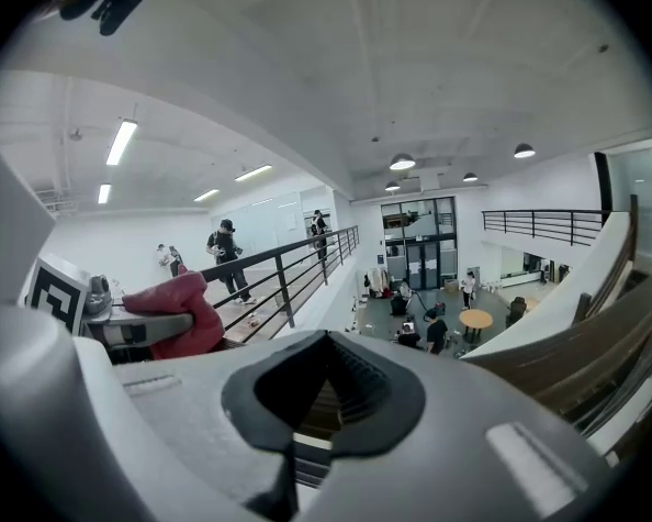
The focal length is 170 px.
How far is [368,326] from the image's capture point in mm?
5717

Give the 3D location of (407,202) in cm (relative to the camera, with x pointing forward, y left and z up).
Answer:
(680.1, -373.0, 262.5)

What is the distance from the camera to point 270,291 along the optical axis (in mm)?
3288

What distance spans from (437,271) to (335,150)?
7012mm

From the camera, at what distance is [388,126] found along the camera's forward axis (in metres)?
3.325

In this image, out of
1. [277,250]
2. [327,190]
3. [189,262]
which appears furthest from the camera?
[189,262]

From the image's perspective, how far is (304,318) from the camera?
1.926 meters

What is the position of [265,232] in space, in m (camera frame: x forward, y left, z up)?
(5.311, 2.045, 0.944)

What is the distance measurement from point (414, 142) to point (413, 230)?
398.5 cm

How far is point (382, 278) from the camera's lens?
730.5 centimetres

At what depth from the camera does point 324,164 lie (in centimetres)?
289.1

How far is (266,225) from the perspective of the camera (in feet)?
17.254

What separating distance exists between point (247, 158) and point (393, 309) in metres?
6.571

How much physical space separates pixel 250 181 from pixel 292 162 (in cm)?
391.2

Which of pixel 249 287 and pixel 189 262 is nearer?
pixel 249 287

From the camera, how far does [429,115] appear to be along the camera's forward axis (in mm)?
2755

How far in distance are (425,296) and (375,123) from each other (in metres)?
7.057

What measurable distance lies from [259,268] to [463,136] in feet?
26.475

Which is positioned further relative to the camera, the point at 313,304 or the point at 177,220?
the point at 177,220

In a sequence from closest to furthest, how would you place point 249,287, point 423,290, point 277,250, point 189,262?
point 249,287 → point 277,250 → point 189,262 → point 423,290

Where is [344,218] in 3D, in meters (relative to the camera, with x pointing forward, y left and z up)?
(5.435, -0.612, 1.445)

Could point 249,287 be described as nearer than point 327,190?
Yes

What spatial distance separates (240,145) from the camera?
3434 mm
